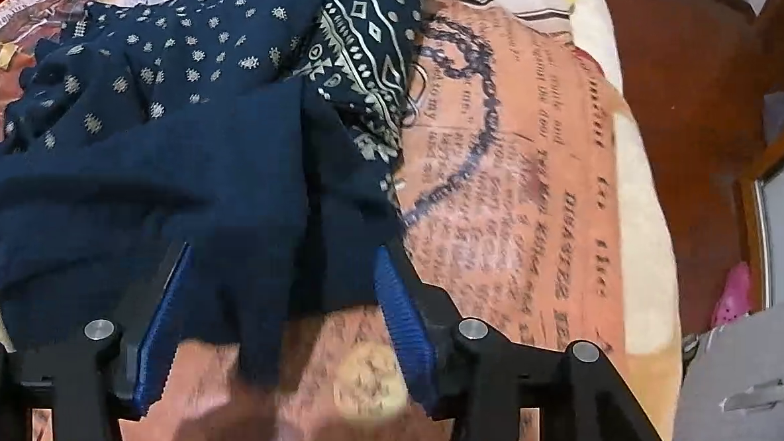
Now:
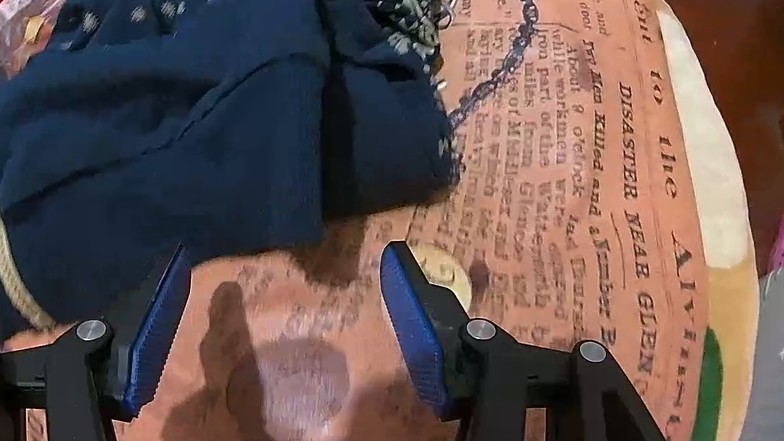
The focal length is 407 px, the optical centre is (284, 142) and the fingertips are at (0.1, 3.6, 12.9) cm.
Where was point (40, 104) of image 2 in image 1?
[31, 193]
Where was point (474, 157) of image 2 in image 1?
[423, 257]
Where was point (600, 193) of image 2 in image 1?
[533, 294]
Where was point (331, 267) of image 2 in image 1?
[291, 358]
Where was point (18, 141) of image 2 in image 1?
[9, 224]
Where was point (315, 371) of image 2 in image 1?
out of view
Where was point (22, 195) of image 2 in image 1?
[11, 278]
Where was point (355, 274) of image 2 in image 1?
[311, 366]
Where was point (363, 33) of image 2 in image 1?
[340, 163]
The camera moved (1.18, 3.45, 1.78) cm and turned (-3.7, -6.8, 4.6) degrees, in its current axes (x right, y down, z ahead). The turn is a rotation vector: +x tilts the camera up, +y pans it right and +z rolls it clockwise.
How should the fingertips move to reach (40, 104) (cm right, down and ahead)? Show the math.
Same point in image 1: (31, 193)
Lens distortion: too large to triangulate
Estimated depth ≈ 14.3 cm
Right of the camera ≈ -9.9 cm
Down from the camera ≈ -1.6 cm
From the fingertips = (right, down, depth) - fingertips = (-9.9, -1.6, 14.3) - (0.1, 3.6, 12.9) = (-10.0, -5.2, 1.4) cm
Is that point where the fingertips would close? no
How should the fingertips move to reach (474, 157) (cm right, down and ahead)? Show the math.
Same point in image 1: (423, 257)
Lens distortion: too large to triangulate
Estimated depth ≈ 17.7 cm
Right of the camera ≈ 9.0 cm
Down from the camera ≈ 0.7 cm
From the fingertips = (right, down, depth) - fingertips = (9.0, 0.7, 17.7) - (0.1, 3.6, 12.9) = (8.9, -2.9, 4.8) cm
Is that point where the fingertips would close? no
